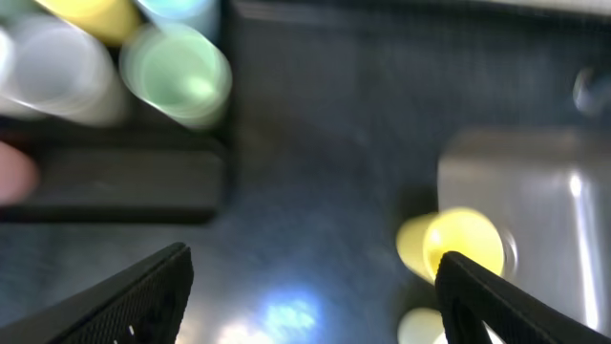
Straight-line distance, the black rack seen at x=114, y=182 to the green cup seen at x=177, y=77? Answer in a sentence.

Going straight from the black rack seen at x=114, y=182 to the green cup seen at x=177, y=77 covers 131 millimetres.

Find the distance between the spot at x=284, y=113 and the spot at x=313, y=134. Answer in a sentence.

The estimated distance from the spot at x=313, y=134 to the spot at x=284, y=113 is 43 millimetres.

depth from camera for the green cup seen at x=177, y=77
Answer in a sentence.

The camera sees the green cup seen at x=177, y=77 at a depth of 292 millimetres.

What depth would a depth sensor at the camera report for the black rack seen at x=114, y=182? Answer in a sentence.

Looking through the camera, the black rack seen at x=114, y=182 is about 323 millimetres away.

